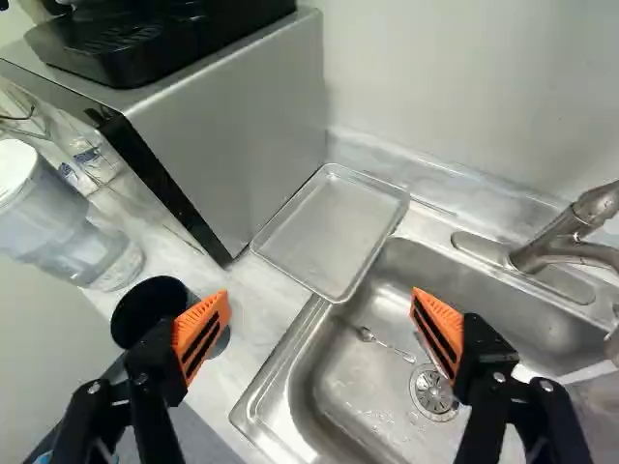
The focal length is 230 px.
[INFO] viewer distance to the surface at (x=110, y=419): 4.0 in.
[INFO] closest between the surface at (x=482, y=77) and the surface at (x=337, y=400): The surface at (x=482, y=77).
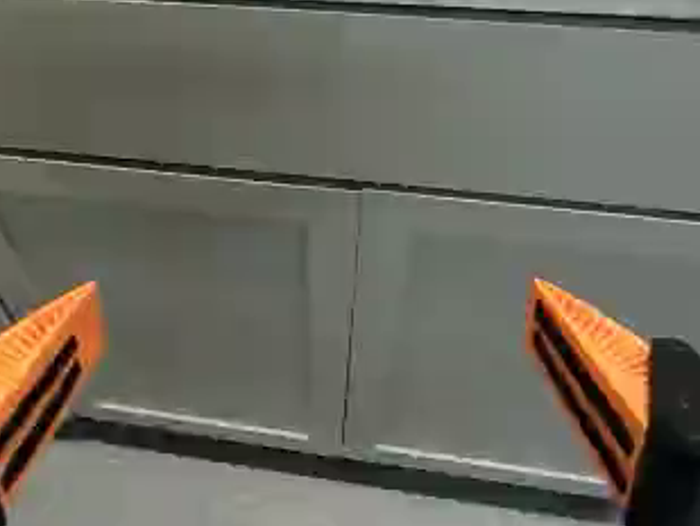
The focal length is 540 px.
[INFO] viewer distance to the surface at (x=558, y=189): 18.4 in.
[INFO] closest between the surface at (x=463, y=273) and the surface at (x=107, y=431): The surface at (x=463, y=273).
